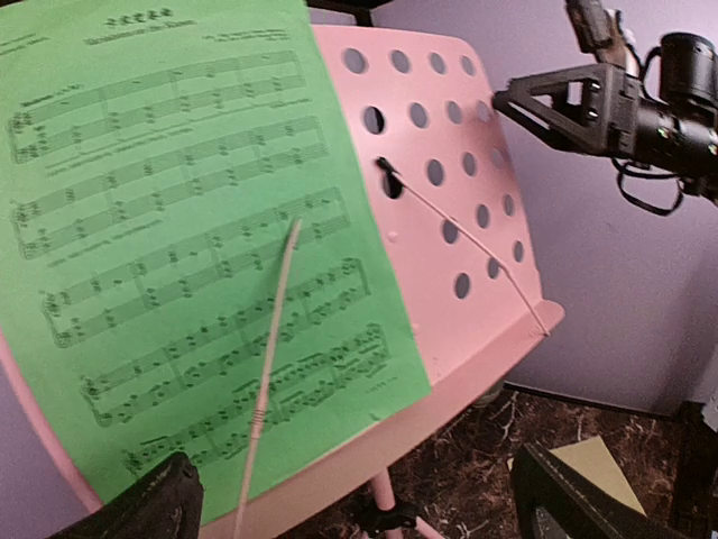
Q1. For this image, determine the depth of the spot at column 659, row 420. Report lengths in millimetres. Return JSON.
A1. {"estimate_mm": 588}

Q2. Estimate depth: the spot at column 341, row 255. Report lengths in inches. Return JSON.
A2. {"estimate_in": 8.7}

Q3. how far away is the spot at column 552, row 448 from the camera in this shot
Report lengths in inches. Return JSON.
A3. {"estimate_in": 25.2}

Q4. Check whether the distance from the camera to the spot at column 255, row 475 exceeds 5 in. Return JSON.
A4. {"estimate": true}

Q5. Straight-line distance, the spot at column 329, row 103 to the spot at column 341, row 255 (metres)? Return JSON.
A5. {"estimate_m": 0.090}

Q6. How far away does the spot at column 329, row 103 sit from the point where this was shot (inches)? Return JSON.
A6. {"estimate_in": 8.3}

